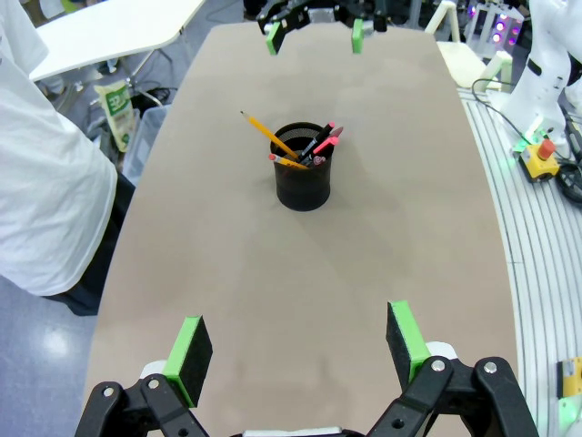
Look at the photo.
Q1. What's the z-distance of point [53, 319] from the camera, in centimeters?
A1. approx. 136.1 centimeters

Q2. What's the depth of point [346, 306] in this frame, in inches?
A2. approx. 16.3 inches

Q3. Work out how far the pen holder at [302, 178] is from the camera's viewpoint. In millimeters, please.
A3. approx. 420 millimeters

